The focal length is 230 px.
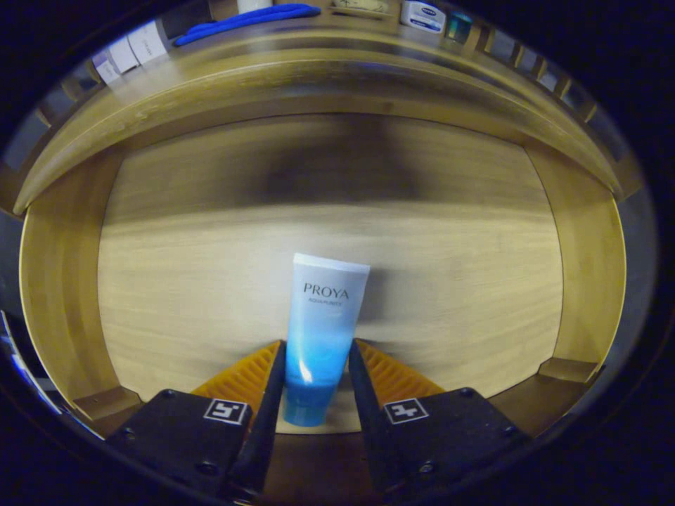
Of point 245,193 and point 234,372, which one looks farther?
point 245,193

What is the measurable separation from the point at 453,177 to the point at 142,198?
0.27 m

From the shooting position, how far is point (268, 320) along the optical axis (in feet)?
0.43

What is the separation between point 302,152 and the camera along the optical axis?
0.15 meters

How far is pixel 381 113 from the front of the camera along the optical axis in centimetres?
15.6

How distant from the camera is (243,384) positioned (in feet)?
0.27

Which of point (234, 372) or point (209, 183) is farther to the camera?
point (209, 183)

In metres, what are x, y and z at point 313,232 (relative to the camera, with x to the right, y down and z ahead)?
(-0.015, -0.015, 0.144)

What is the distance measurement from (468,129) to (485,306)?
0.20 meters

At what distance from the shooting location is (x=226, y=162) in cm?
15.0

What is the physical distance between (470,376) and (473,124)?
0.26 meters

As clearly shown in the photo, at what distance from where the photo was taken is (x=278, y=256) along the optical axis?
14.0cm

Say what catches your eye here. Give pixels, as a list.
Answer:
- open wooden drawer [55, 281]
- countertop [287, 53]
- blue cloth [249, 20]
- small white container [422, 15]

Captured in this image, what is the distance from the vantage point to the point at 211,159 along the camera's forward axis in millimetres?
150

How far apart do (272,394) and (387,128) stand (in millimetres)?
229

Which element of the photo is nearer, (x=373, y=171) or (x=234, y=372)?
(x=234, y=372)

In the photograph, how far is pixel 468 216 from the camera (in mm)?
154

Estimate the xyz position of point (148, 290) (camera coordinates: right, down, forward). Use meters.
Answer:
(-0.146, 0.033, 0.127)
